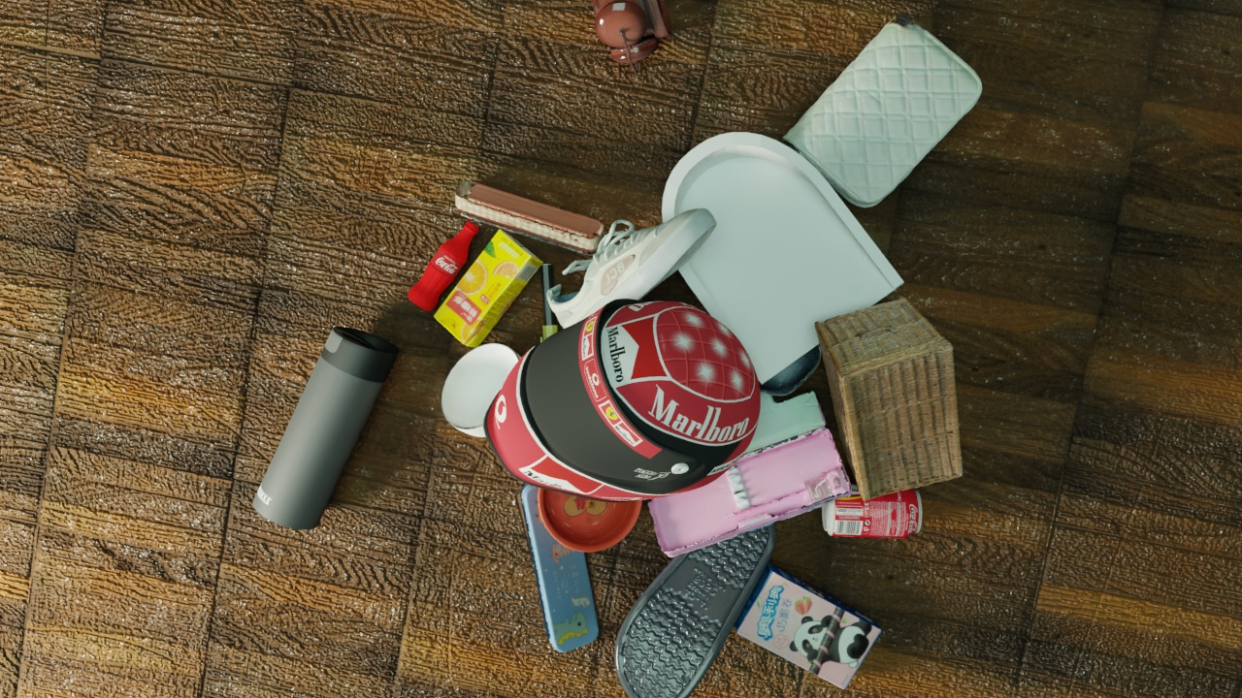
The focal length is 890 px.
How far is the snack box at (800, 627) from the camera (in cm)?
106.1
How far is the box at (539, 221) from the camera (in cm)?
107.4
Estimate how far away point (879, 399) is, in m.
0.915
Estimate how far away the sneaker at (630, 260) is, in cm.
99.9
